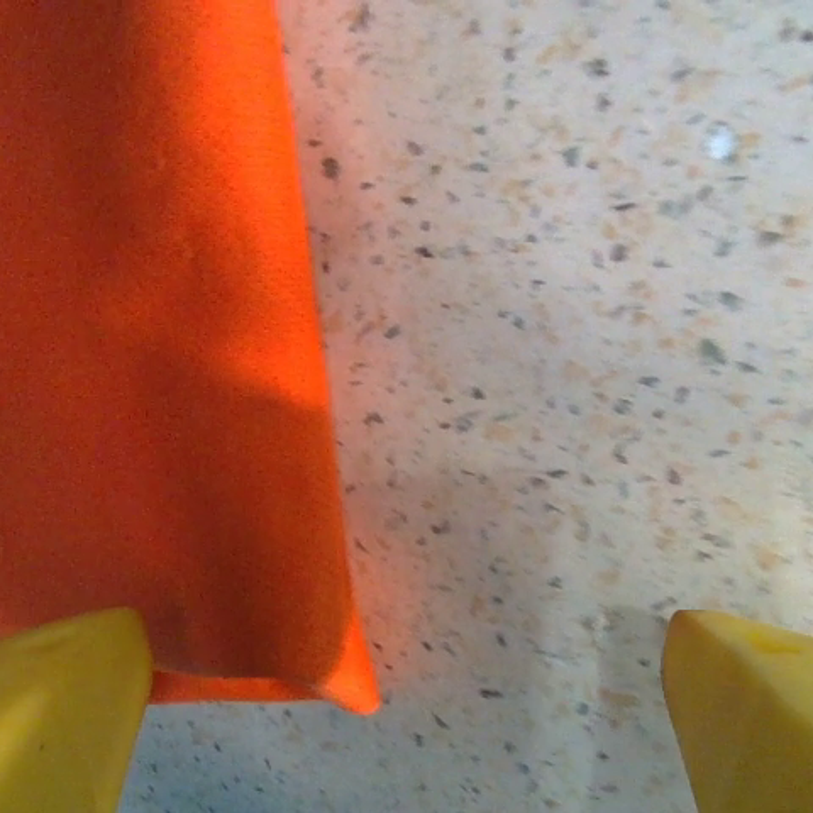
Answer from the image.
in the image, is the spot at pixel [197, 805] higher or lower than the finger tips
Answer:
Lower.
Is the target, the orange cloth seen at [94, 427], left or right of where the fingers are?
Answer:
Left.
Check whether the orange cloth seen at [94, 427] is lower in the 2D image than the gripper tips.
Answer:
No.
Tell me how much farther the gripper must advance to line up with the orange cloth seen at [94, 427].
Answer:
47 mm.
